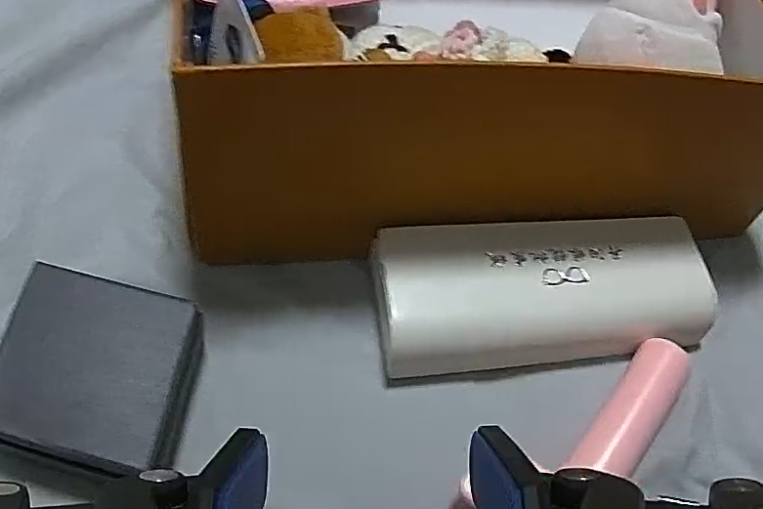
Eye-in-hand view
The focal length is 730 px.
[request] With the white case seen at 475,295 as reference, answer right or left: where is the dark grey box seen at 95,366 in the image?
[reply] left
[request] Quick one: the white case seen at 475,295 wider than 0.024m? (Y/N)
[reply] Y
